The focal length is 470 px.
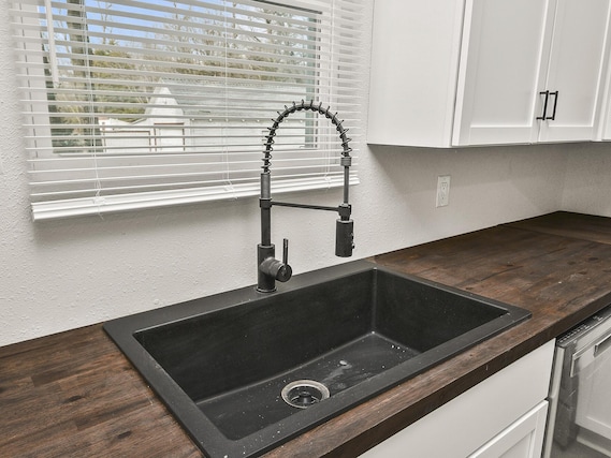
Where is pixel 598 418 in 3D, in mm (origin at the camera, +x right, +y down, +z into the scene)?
(908, 589, 1481)

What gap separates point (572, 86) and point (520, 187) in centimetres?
66

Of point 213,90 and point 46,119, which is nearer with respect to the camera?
point 46,119

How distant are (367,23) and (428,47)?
23 centimetres

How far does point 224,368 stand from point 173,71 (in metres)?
0.72

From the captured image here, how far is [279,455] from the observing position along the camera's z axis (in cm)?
67

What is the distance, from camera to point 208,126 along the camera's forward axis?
117 cm

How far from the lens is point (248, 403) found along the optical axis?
1.12 meters

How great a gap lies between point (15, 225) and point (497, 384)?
3.48ft

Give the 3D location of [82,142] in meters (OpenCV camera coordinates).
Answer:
(-0.49, -0.19, 1.01)

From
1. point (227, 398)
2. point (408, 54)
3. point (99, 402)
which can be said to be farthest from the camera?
point (408, 54)

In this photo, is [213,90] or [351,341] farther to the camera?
[351,341]

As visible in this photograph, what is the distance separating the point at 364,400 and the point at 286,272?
0.43 metres

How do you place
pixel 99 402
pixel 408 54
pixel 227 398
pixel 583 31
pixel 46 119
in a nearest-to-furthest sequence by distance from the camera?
pixel 99 402, pixel 46 119, pixel 227 398, pixel 408 54, pixel 583 31

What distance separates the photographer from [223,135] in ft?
3.92

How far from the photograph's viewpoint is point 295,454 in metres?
0.67

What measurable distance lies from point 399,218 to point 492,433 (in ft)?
2.67

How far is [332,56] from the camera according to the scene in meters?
1.39

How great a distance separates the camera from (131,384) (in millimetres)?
849

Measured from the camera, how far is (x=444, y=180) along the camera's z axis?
1811 millimetres

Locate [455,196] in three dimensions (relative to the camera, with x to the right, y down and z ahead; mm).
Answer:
(600, -129, 1892)

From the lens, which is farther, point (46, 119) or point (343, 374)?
point (343, 374)

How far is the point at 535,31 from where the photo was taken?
1.44m
